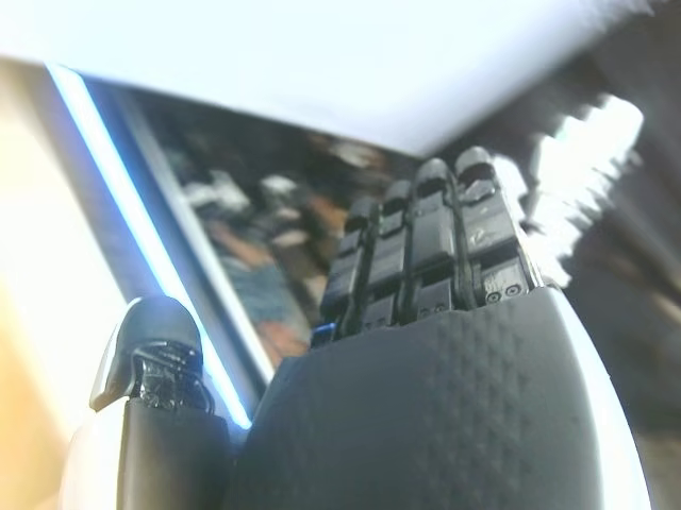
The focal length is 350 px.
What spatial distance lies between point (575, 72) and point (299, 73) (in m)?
0.59

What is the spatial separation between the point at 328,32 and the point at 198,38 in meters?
0.13

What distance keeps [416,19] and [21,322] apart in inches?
23.36

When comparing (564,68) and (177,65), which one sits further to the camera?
(564,68)

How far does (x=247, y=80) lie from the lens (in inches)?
14.09

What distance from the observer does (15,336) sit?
407mm

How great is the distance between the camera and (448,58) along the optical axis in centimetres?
54.4

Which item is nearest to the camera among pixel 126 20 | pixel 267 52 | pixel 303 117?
pixel 126 20

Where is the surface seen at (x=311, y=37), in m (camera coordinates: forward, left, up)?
(0.350, 0.053, 0.234)

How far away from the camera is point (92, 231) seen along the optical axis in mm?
456

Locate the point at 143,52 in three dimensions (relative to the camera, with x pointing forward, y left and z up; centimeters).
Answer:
(26.7, 17.1, 17.0)

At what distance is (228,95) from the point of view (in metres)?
0.36

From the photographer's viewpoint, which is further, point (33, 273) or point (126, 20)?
point (33, 273)

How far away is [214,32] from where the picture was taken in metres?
0.28

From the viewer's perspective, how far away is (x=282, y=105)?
0.43 meters

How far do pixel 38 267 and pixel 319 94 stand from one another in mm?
410

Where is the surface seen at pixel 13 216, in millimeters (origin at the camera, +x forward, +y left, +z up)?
(416, 428, 67)

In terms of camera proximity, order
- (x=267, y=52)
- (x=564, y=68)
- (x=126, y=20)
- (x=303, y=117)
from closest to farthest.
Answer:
1. (x=126, y=20)
2. (x=267, y=52)
3. (x=303, y=117)
4. (x=564, y=68)

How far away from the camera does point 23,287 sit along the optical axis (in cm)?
41.5

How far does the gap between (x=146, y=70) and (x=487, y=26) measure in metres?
0.47

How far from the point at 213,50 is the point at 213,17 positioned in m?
0.03

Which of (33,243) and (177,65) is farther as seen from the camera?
(33,243)

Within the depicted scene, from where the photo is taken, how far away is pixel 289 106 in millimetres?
441
